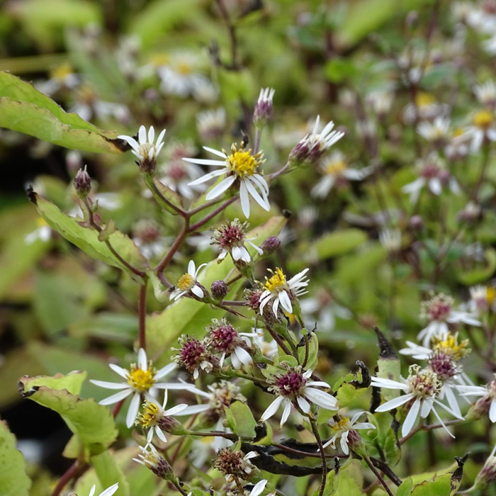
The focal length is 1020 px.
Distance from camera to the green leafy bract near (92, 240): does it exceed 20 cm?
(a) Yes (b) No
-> (a)
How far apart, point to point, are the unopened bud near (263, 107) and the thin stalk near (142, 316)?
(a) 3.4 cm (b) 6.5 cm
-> (b)
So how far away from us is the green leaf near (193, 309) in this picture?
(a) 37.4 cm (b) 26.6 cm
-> (b)
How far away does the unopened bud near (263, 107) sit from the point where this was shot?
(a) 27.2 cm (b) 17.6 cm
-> (a)
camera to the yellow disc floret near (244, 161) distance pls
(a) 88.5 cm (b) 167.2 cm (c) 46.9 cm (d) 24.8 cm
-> (d)
